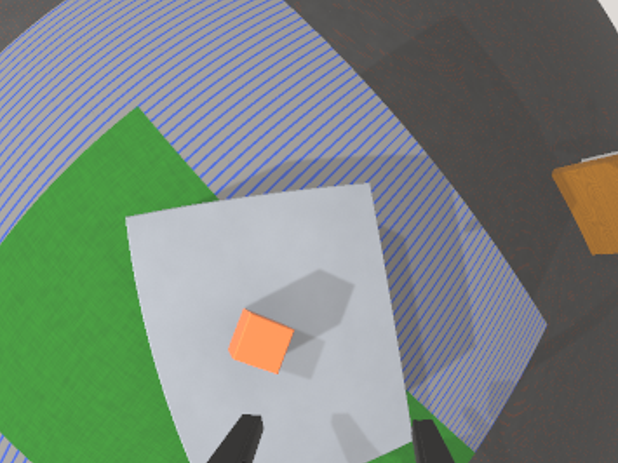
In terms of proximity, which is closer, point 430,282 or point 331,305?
point 331,305

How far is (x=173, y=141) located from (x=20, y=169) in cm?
14.3

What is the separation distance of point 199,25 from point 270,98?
0.357 feet

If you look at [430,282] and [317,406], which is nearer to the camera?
[317,406]

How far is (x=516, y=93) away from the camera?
1.424 meters

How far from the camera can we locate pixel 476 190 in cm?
124.4

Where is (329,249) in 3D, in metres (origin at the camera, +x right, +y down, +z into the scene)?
(0.014, 0.012, 0.238)

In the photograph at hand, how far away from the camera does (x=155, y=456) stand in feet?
0.789

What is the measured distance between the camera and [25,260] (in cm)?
22.8

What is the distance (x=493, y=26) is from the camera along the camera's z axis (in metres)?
1.445

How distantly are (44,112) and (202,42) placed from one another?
0.158m

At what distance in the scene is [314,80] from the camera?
32.9 centimetres

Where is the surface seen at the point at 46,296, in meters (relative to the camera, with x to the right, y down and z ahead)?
(-0.217, 0.045, 0.231)

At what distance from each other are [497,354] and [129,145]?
1.484 ft

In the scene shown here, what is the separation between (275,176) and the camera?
0.306 m

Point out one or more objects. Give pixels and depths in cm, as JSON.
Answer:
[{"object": "box", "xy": [296, 284], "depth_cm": 22.8}, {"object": "cube", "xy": [260, 342], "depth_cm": 18.8}]

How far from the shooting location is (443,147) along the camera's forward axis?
47.69 inches
